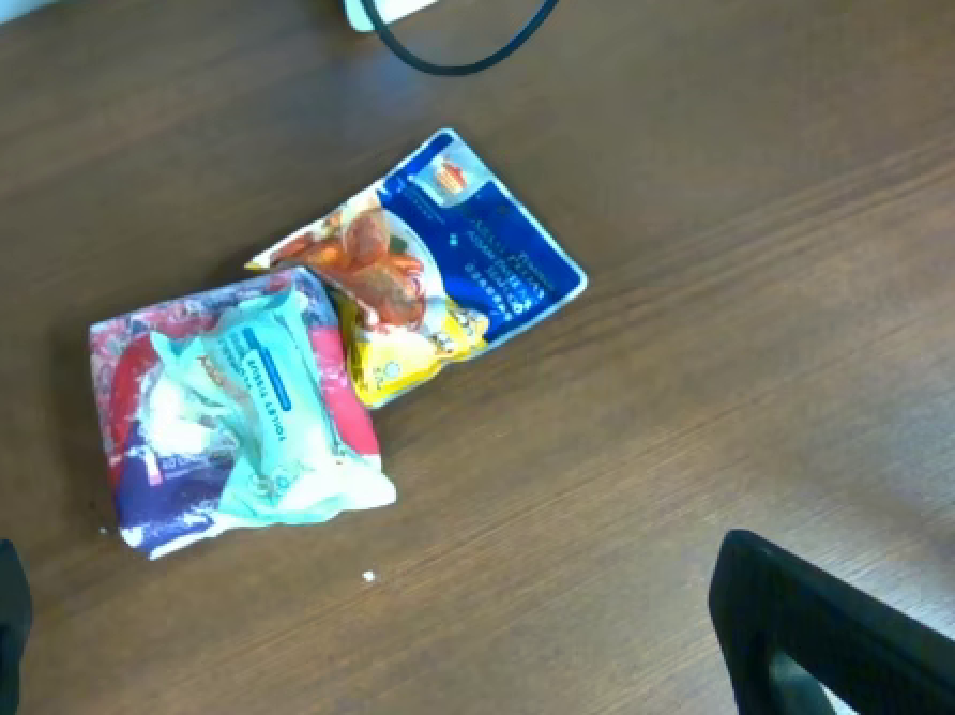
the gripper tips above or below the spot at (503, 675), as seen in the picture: above
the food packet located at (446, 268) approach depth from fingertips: 13 inches
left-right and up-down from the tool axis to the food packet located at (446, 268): 2 inches to the right / 3 inches down
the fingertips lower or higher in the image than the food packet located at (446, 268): lower
